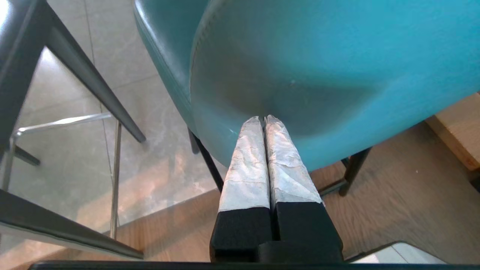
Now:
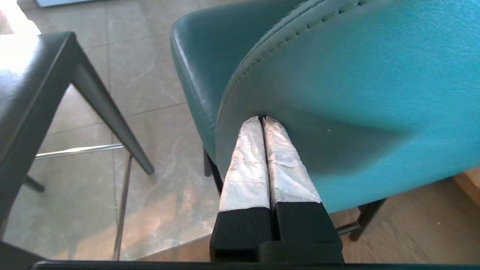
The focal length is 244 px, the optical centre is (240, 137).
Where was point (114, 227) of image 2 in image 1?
[111, 193]
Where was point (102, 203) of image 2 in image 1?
[98, 172]
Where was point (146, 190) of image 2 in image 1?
[139, 157]
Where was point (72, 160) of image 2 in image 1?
[64, 133]
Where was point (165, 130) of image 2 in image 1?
[153, 99]
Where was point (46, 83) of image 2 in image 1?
[20, 44]
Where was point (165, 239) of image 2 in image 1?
[161, 200]
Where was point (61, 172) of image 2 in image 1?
[55, 145]
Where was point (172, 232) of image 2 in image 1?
[167, 193]
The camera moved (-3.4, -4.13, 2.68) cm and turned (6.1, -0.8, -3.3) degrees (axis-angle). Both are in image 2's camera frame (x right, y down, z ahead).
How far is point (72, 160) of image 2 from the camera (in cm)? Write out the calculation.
Match in image 1: (64, 133)
Lens distortion: small
With the camera's turn undone = (64, 133) rotated by (-6.1, 0.8, 3.3) degrees = (69, 149)
Shift in y = 149 - 160 = -11 px
Pixels from centre = 149 - 137 = 12 px
Depth = (focal length * move down - pixels from centre * move ahead) / shift = (244 * (-4.13) - 12 * 2.68) / (-11) = (-1007.72 - 32.16) / (-11) = -1039.88 / (-11) = 94.5 cm
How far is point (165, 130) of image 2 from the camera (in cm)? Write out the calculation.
Match in image 1: (153, 99)
Lens distortion: small
With the camera's turn undone = (153, 99) rotated by (-6.1, 0.8, 3.3) degrees = (159, 121)
Shift in y = 121 - 130 = -9 px, too small to triangulate
Depth by eye ~ 105.6 cm
